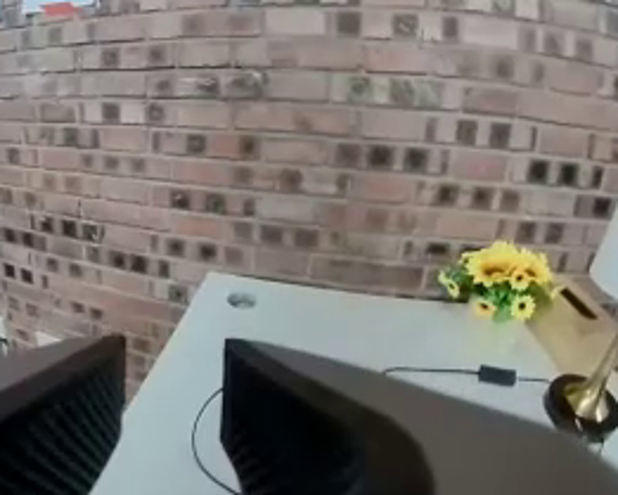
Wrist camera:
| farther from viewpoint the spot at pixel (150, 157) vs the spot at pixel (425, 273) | spot at pixel (425, 273) |
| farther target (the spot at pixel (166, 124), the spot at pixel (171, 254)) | spot at pixel (171, 254) |
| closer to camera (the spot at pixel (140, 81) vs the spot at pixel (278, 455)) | spot at pixel (278, 455) |
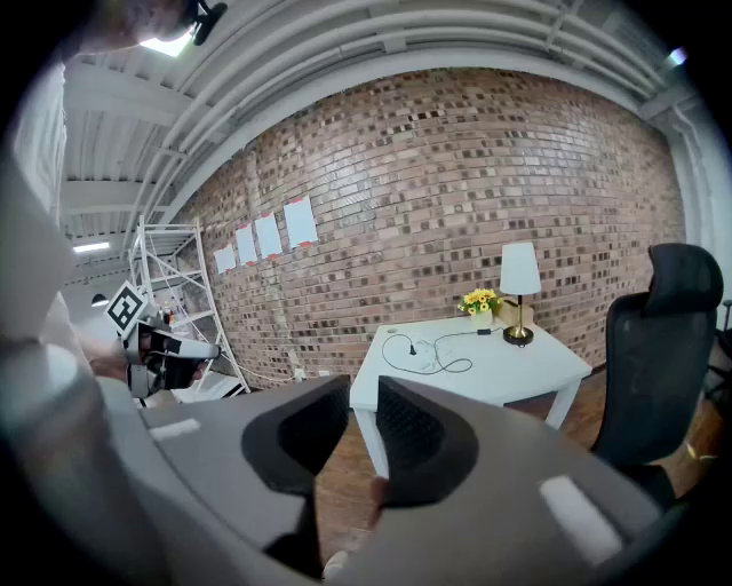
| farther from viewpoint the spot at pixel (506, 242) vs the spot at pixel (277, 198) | spot at pixel (277, 198) |
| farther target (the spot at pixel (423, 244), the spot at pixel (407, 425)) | spot at pixel (423, 244) |
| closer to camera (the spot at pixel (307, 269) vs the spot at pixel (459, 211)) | spot at pixel (459, 211) |
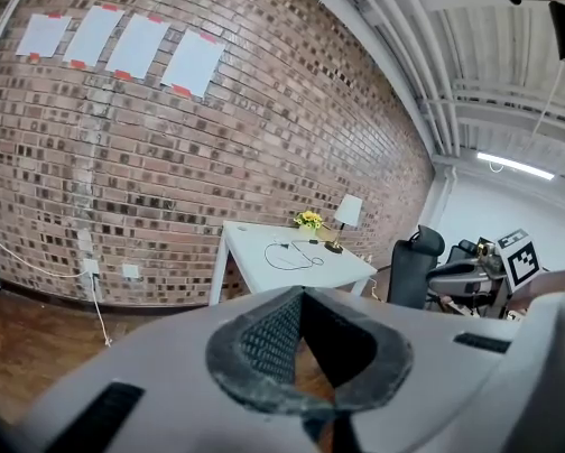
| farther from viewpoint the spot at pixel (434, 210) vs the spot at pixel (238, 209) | spot at pixel (434, 210) |
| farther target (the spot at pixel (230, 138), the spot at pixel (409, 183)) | spot at pixel (409, 183) |
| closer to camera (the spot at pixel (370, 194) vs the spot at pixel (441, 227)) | spot at pixel (370, 194) |
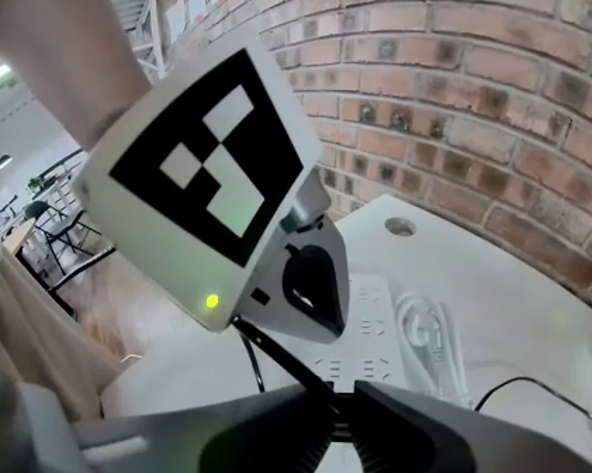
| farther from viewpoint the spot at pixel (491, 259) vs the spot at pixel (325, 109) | spot at pixel (325, 109) |
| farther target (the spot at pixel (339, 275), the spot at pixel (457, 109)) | spot at pixel (457, 109) |
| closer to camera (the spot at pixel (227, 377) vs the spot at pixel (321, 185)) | spot at pixel (321, 185) |
